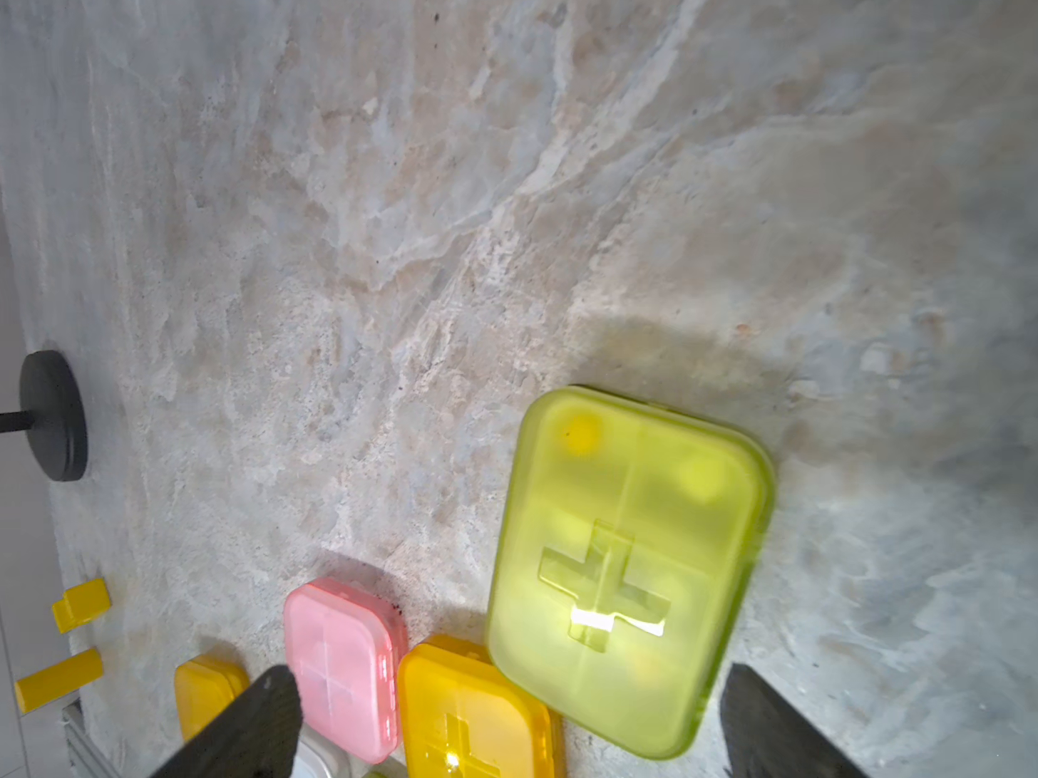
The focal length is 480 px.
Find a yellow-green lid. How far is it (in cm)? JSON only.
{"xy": [639, 489], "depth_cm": 13.9}
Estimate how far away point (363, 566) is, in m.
0.246
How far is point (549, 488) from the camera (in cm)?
15.5
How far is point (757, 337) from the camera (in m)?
0.135
